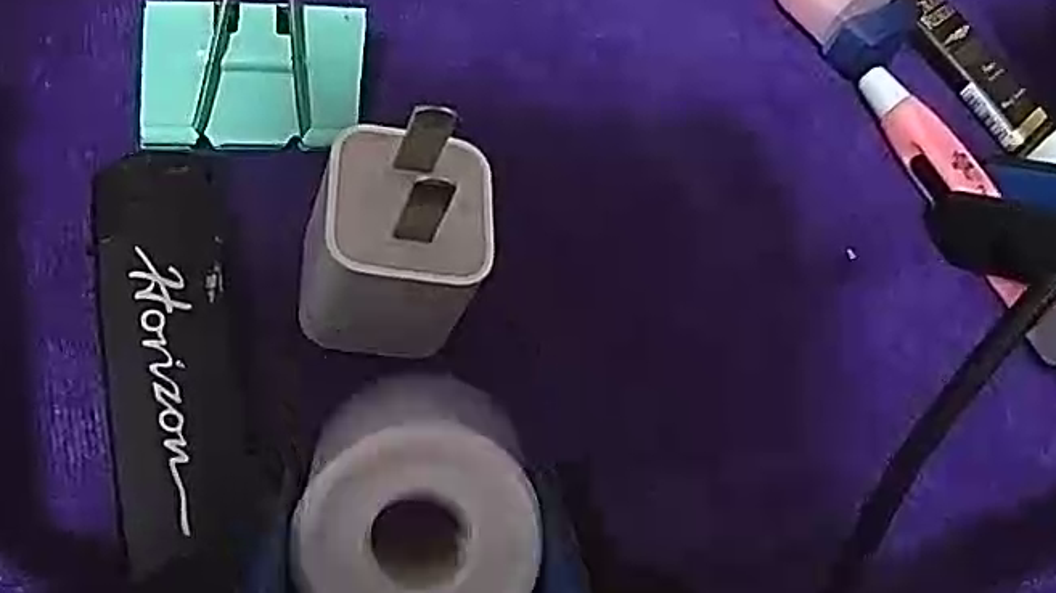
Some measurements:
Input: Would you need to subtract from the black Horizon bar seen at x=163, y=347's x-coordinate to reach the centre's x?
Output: No.
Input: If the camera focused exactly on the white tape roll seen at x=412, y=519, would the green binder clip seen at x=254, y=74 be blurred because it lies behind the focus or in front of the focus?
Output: Behind the focus.
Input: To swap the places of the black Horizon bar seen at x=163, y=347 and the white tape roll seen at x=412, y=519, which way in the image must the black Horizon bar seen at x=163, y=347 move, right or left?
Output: Right.
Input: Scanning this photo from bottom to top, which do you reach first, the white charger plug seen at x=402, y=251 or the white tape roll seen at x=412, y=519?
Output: The white tape roll.
